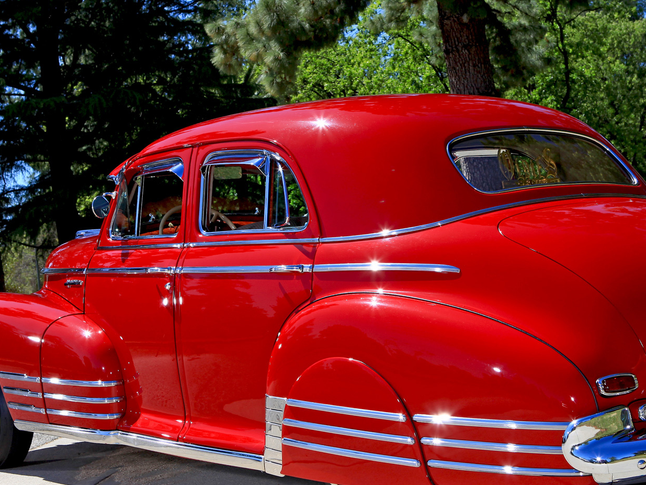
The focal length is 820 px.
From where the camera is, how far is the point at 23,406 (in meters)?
5.42

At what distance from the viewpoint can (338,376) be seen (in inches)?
143

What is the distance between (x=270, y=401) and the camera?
3.95m

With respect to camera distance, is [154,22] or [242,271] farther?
[154,22]

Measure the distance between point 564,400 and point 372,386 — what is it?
83 cm

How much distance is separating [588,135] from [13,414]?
4052 mm

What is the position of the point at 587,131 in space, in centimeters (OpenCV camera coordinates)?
(153, -64, 461)

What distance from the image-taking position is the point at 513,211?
12.2 feet

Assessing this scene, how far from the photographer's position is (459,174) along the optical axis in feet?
12.6

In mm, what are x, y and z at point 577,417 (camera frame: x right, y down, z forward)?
(969, 666, 3066)

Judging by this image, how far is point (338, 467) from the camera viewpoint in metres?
3.68

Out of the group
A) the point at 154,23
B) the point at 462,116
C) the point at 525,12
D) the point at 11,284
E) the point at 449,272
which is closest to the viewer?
the point at 449,272

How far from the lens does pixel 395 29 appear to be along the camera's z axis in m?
17.9

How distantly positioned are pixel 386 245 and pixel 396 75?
2833 cm

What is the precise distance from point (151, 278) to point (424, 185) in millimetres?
1800

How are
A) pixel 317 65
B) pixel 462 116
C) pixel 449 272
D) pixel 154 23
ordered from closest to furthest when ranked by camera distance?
pixel 449 272
pixel 462 116
pixel 154 23
pixel 317 65

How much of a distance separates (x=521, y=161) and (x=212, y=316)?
179 centimetres

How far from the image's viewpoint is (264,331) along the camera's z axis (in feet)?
13.3

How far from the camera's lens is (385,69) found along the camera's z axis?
31.1 metres

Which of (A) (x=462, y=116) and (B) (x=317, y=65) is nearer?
(A) (x=462, y=116)

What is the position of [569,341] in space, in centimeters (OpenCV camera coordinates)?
(96, 39, 313)

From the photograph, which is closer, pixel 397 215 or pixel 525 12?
pixel 397 215

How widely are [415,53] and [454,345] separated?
28274 mm
